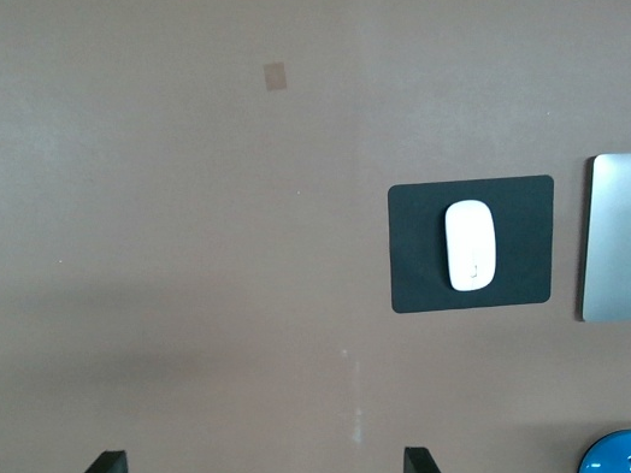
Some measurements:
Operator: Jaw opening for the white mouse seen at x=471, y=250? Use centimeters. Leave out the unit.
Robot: 6.1
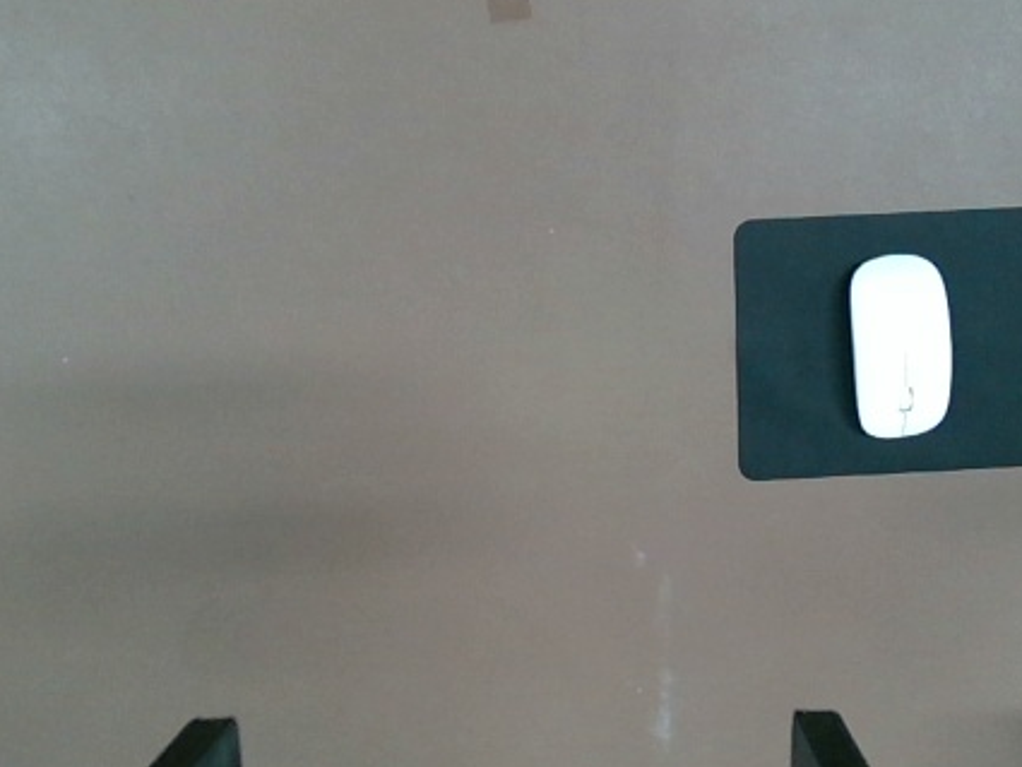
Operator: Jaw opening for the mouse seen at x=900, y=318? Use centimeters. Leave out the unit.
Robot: 5.8
